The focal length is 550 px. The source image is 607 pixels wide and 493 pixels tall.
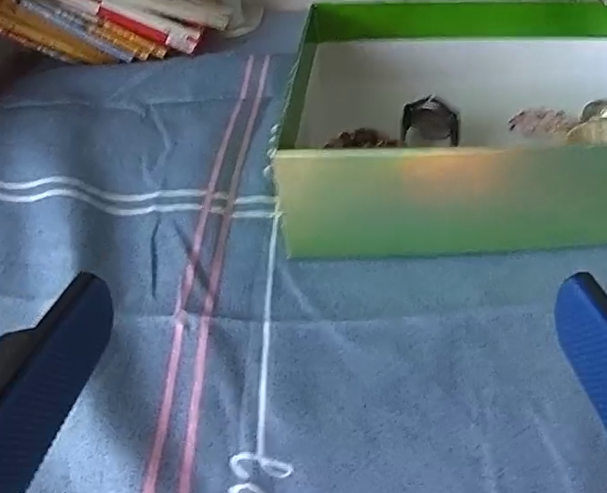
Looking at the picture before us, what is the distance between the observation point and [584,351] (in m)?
0.10

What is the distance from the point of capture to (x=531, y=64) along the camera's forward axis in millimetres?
400

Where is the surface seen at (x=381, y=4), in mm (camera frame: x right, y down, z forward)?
(60, -183, 386)

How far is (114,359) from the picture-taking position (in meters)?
0.27

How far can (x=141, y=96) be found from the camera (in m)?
0.46

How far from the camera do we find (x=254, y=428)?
0.24 metres

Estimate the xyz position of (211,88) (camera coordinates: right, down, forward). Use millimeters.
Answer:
(-80, -133, 450)

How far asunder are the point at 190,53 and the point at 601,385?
0.50 meters

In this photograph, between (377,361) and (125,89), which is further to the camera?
(125,89)

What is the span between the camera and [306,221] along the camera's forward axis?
0.936ft

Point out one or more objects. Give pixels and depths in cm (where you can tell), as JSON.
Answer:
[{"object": "green box", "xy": [510, 198], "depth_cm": 26.0}, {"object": "dark ring", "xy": [430, 122]}, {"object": "brown beaded bracelet", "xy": [359, 140]}, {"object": "striped blue bedspread", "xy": [63, 269]}]

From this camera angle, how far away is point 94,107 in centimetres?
45.8

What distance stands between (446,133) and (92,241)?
0.782ft

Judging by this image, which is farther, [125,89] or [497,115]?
[125,89]

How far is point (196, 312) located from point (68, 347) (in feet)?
0.63

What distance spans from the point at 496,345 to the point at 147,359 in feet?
0.56

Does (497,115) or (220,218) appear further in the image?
(497,115)

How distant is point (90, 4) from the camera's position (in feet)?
1.52
